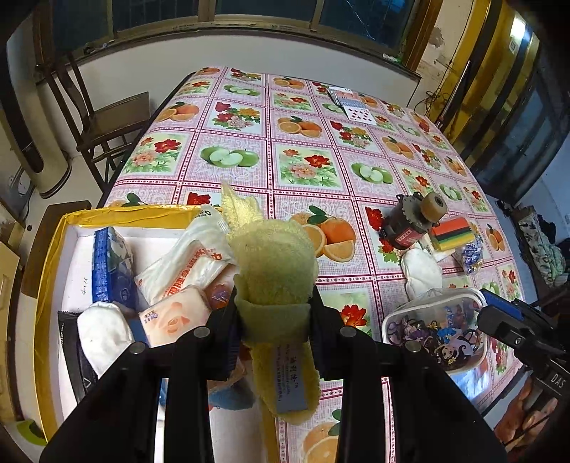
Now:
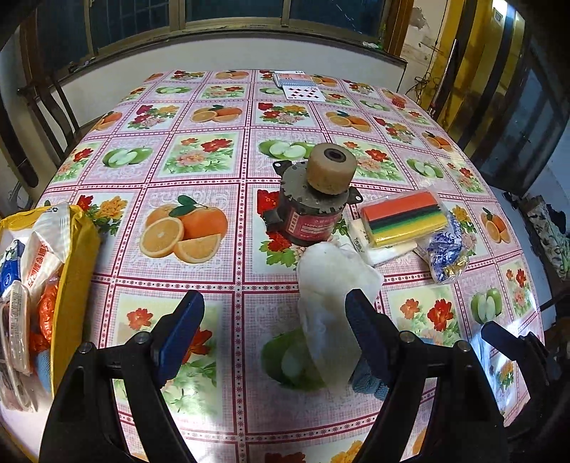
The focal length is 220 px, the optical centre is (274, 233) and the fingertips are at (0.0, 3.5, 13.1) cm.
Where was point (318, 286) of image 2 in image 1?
[418, 275]
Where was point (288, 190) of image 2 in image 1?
[407, 216]
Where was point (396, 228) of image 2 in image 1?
[450, 240]
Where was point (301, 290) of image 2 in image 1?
[410, 279]
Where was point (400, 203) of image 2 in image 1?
[450, 224]
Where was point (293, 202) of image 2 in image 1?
[412, 224]
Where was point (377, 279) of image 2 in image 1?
[441, 271]
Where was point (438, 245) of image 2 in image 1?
[468, 251]
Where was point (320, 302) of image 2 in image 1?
[420, 284]
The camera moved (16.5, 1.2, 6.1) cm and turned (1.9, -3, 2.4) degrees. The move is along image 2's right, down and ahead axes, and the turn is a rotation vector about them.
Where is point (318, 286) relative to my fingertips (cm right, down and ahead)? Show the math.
In image 1: (418, 275)
Lens distortion: too large to triangulate
Depth ≈ 16.2 cm
Right of the camera ≈ 3.4 cm
Down from the camera ≈ 4.0 cm
Offset = (right, down, depth) - fingertips = (3.4, 4.0, 16.2) - (0.0, 3.5, 13.1) = (3.4, 0.5, 3.1) cm
Between the fingers? no
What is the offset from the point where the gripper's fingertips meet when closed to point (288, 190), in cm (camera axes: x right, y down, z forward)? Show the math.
In image 1: (407, 216)
Lens distortion: too large to triangulate
Depth ≈ 16.7 cm
Right of the camera = (x - centre x) × depth / focal length = (288 - 274) × 16.7 / 220 = 1.1 cm
Down from the camera = (y - centre y) × depth / focal length = (190 - 233) × 16.7 / 220 = -3.3 cm
Offset = (right, down, depth) - fingertips = (1.1, -3.3, 16.7) - (0.0, 3.5, 13.1) = (1.1, -6.8, 3.6) cm
Between the fingers? no
